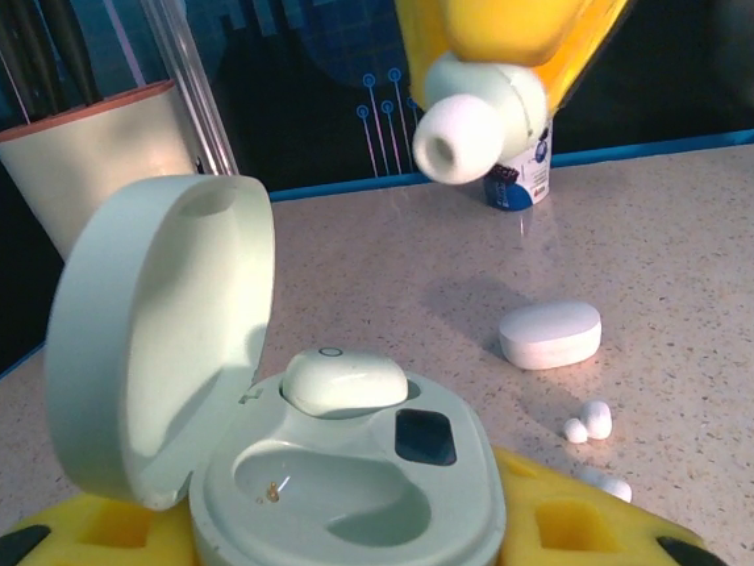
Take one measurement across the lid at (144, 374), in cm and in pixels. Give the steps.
Actual size ~ 3.8 cm
Edges: (114, 498), (195, 175)
Apparent size = sqrt((195 - 114)**2 + (498 - 175)**2) = 333 px
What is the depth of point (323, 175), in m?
0.79
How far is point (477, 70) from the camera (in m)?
0.07
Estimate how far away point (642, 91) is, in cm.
58.8
